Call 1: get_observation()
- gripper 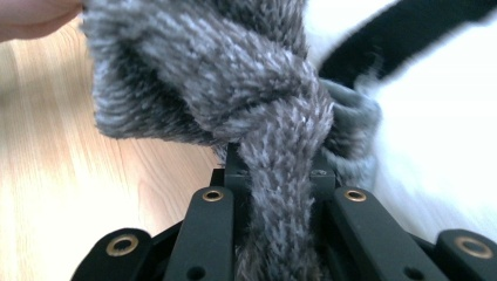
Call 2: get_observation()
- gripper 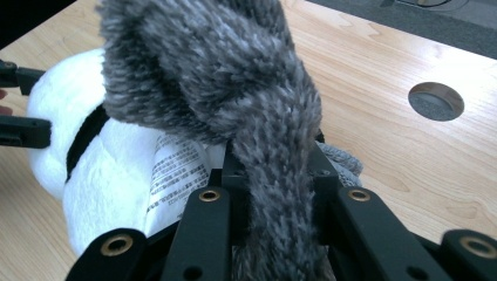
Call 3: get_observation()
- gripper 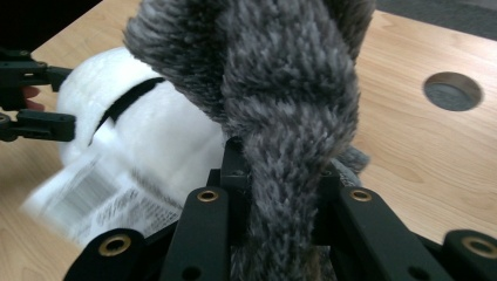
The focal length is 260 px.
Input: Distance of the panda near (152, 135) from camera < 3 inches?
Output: no
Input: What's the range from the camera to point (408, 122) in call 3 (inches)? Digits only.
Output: 9.5
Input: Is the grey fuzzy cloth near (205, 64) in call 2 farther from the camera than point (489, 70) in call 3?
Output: no
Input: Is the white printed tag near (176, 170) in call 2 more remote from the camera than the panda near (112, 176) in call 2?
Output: no
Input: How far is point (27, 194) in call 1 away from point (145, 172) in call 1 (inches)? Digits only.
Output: 4.1
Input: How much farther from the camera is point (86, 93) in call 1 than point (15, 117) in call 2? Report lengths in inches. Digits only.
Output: 2.9
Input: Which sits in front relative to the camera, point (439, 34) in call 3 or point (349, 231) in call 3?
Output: point (349, 231) in call 3
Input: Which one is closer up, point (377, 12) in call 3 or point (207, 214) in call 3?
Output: point (207, 214) in call 3
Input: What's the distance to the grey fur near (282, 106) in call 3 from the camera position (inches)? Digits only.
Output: 2.8
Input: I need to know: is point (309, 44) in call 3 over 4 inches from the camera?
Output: no
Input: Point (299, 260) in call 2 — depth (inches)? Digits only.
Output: 2.7
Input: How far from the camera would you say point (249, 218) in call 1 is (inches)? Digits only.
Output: 3.0
